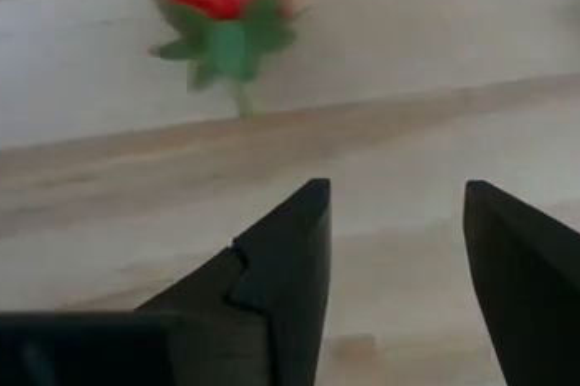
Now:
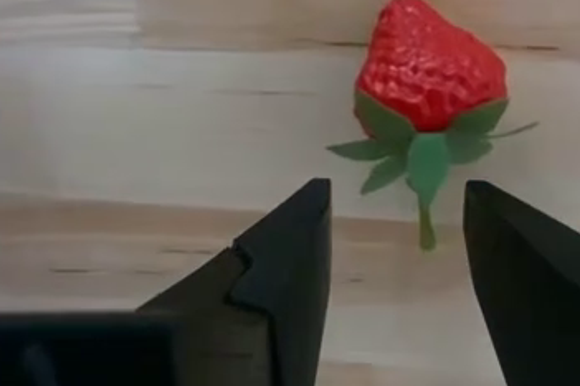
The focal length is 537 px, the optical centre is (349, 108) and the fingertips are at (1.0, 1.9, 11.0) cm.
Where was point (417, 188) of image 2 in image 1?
[226, 70]
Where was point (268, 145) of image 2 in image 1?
[114, 71]
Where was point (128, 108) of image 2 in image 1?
out of view
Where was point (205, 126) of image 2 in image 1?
[52, 64]
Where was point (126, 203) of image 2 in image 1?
out of view
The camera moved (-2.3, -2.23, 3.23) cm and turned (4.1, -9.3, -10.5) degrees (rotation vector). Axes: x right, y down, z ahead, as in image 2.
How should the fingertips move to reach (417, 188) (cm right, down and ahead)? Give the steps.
Same point in image 1: (226, 70)
Lens distortion: small
With the camera's turn undone = (226, 70) rotated by (-4.1, 9.3, 10.5) degrees = (320, 95)
Disparity in x = 320 − 417 = -97 px
Pixels from centre = 320 − 349 = -29 px
Depth = (focal length × move right − pixels from centre × move ahead) ÷ disparity = (537 × (-2.3) − (-29) × 3.23) ÷ (-97) = (-1235.1 − (-93.67)) ÷ (-97) = -1141.43 ÷ (-97) = 11.8 cm
Right of the camera = (x − centre x) × depth ÷ focal length = (417 − 349) × 11.8 ÷ 537 = 1.5 cm
Down from the camera = (y − centre y) × depth ÷ focal length = (188 − 108) × 11.8 ÷ 537 = 1.8 cm
Offset = (right, down, depth) − fingertips = (1.5, 1.8, 11.8) − (1.0, 1.9, 11.0) = (0.5, -0.1, 0.8) cm
Is that point where the fingertips would close? maybe
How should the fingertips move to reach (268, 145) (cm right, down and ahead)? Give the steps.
Same point in image 1: (114, 71)
Lens distortion: small
With the camera's turn undone = (114, 71) rotated by (-4.1, 9.3, 10.5) degrees = (219, 78)
Disparity in y = 78 − 145 = -67 px
Pixels from centre = 78 − 108 = -30 px
Depth = (focal length × move down − pixels from centre × move ahead) ÷ disparity = (537 × (-2.23) − (-30) × 3.23) ÷ (-67) = (-1197.51 − (-96.9)) ÷ (-67) = -1100.61 ÷ (-67) = 16.4 cm
Right of the camera = (x − centre x) × depth ÷ focal length = (268 − 349) × 16.4 ÷ 537 = -2.5 cm
Down from the camera = (y − centre y) × depth ÷ focal length = (145 − 108) × 16.4 ÷ 537 = 1.1 cm
Offset = (right, down, depth) − fingertips = (-2.5, 1.1, 16.4) − (1.0, 1.9, 11.0) = (-3.5, -0.8, 5.4) cm
Is that point where the fingertips would close? no
